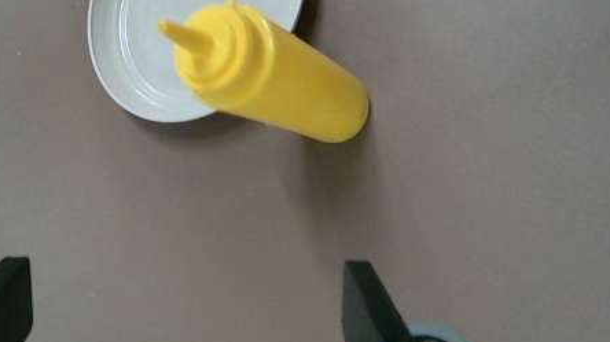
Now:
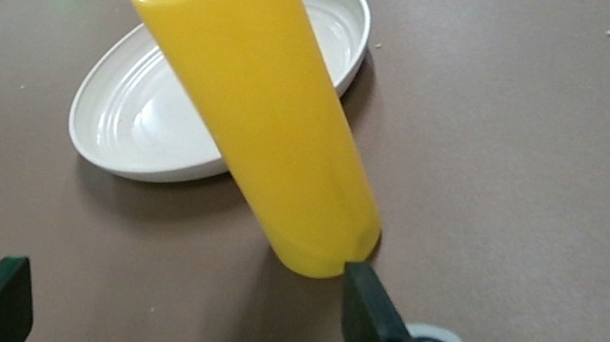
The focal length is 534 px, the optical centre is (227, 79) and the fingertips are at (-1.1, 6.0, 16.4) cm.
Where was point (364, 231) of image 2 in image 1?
[360, 111]
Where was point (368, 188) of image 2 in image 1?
[357, 82]
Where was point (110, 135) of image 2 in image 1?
[132, 70]
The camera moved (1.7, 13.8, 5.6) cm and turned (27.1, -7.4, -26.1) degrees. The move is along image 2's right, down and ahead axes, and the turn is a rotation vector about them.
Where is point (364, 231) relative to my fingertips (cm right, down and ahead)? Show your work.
Same point in image 1: (360, 111)
Lens distortion: small
Corrected for the turn = (360, 111) rotated by (-27.1, 7.4, 26.1) degrees = (367, 486)
Parallax in y = 486 - 231 = 255 px
Pixels from centre = 486 - 79 = 407 px
Depth = (focal length × move down - pixels from centre × move ahead) / parallax = (534 × 13.8 - 407 × 5.6) / 255 = (7369.2 - 2279.2) / 255 = 5090 / 255 = 20.0 cm
Right of the camera = (x - centre x) × depth / focal length = (364 - 227) × 20.0 / 534 = 5.1 cm
Down from the camera = (y - centre y) × depth / focal length = (231 - 79) × 20.0 / 534 = 5.7 cm
Offset = (right, down, depth) - fingertips = (5.1, 5.7, 20.0) - (-1.1, 6.0, 16.4) = (6.2, -0.3, 3.6) cm
Is that point where the fingertips would close? no
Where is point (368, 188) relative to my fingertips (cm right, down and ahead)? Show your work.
Same point in image 1: (357, 82)
Lens distortion: small
Corrected for the turn = (357, 82) rotated by (-27.1, 7.4, 26.1) degrees = (376, 445)
Parallax in y = 445 - 188 = 257 px
Pixels from centre = 445 - 79 = 366 px
Depth = (focal length × move down - pixels from centre × move ahead) / parallax = (534 × 13.8 - 366 × 5.6) / 257 = (7369.2 - 2049.6) / 257 = 5319.6 / 257 = 20.7 cm
Right of the camera = (x - centre x) × depth / focal length = (368 - 227) × 20.7 / 534 = 5.5 cm
Down from the camera = (y - centre y) × depth / focal length = (188 - 79) × 20.7 / 534 = 4.2 cm
Offset = (right, down, depth) - fingertips = (5.5, 4.2, 20.7) - (-1.1, 6.0, 16.4) = (6.6, -1.8, 4.3) cm
Is that point where the fingertips would close? no
